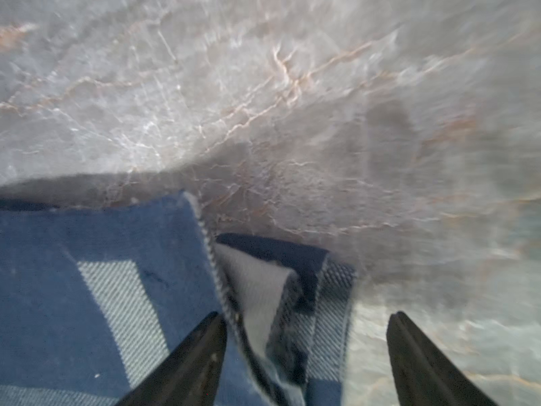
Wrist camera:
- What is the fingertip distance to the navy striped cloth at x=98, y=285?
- about 102 millimeters
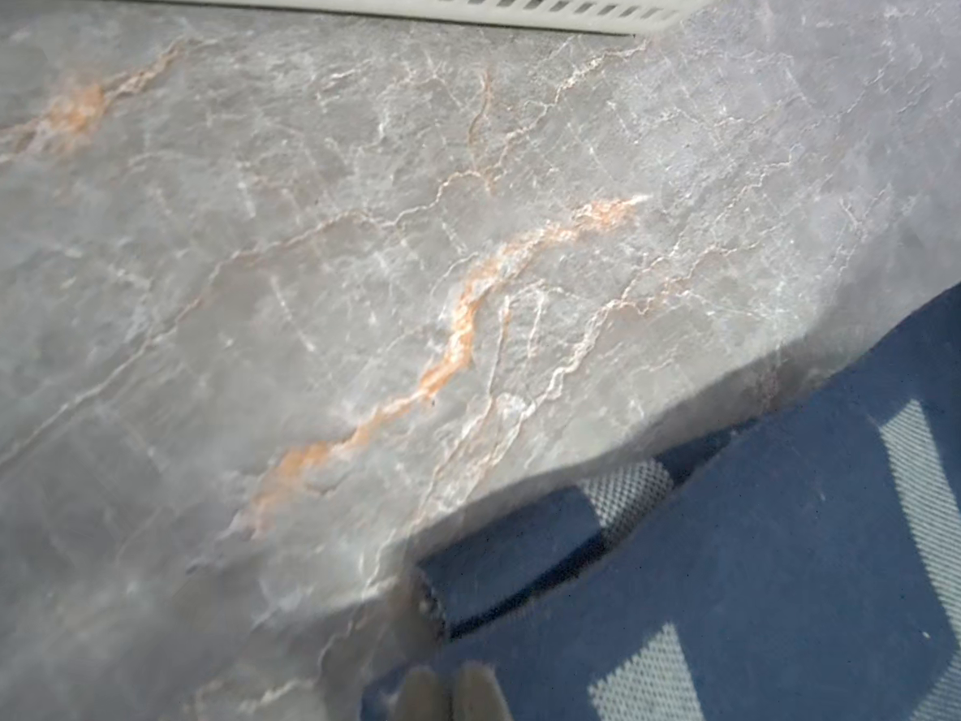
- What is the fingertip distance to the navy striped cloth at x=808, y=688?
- about 134 millimeters
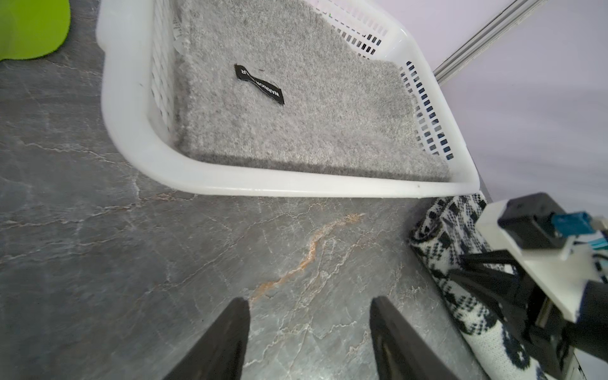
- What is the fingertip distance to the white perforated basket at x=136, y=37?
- about 138 millimeters
